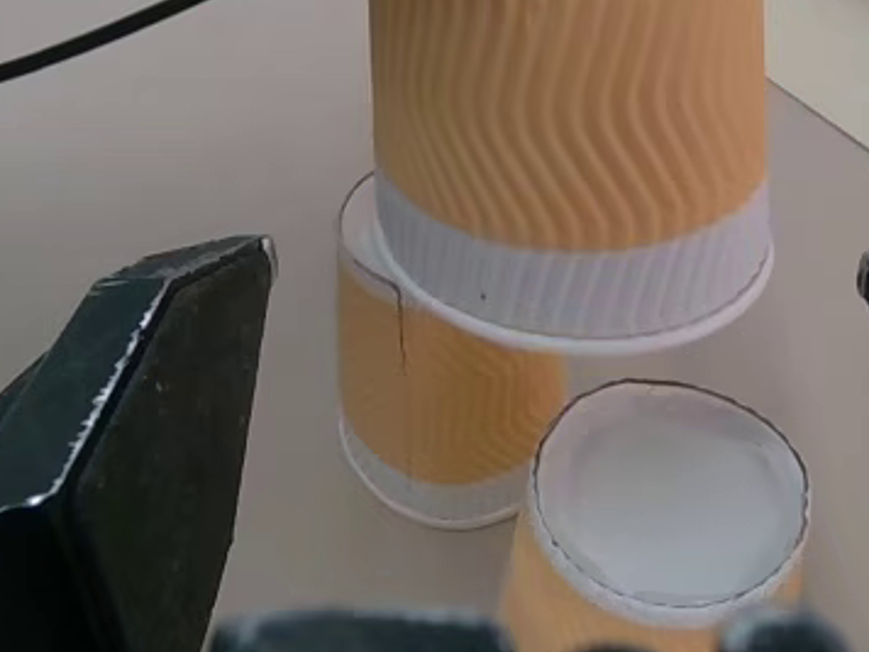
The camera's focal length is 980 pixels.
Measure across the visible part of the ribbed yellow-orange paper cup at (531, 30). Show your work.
Physical size: about 6.1 cm
Edge pixels: (371, 35), (761, 25)
Size in pixels = sqrt((761 - 371)^2 + (35 - 25)^2) = 390 px
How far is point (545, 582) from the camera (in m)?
0.18
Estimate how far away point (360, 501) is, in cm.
27.3
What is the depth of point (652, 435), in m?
0.19
